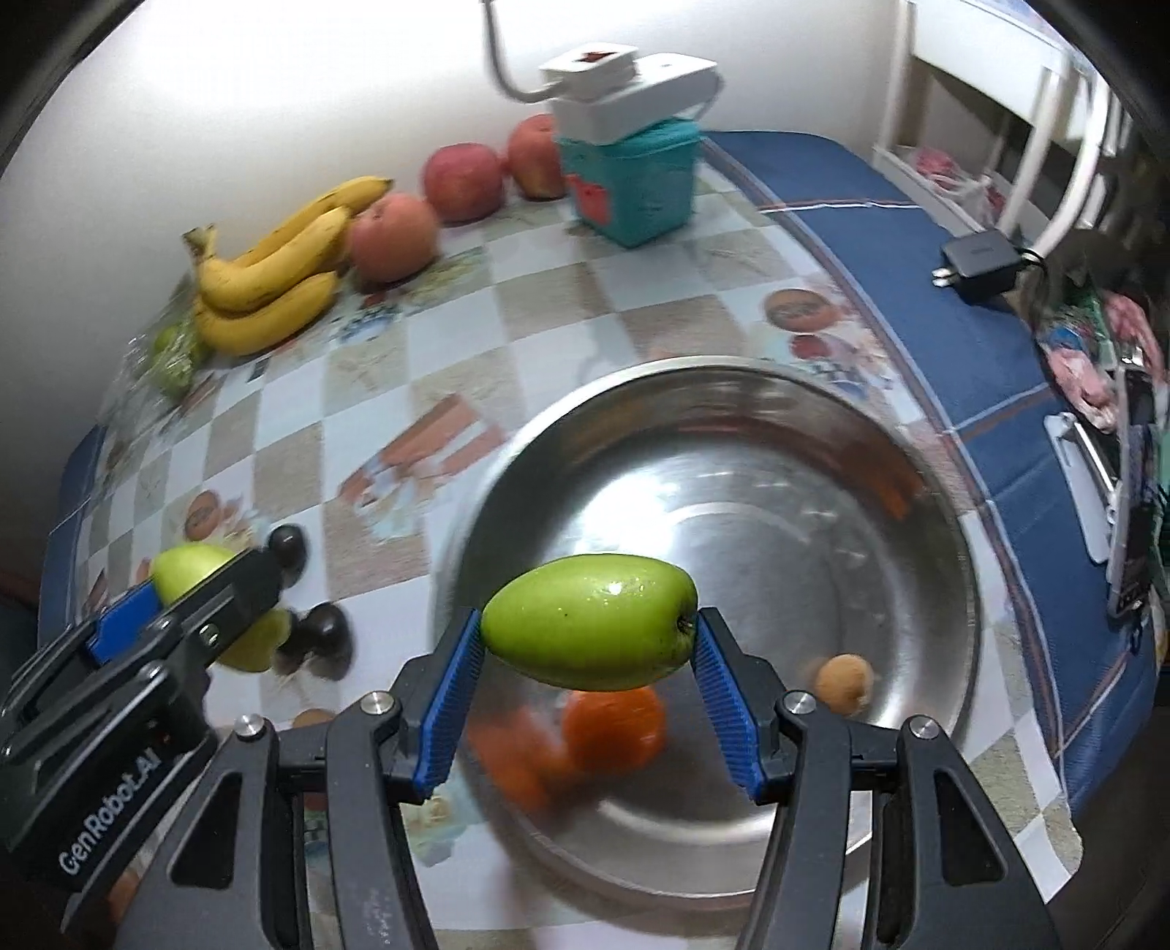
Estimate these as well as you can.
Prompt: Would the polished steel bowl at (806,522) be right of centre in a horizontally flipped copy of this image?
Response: No

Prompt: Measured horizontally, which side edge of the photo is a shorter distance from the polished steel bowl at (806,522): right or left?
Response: Right

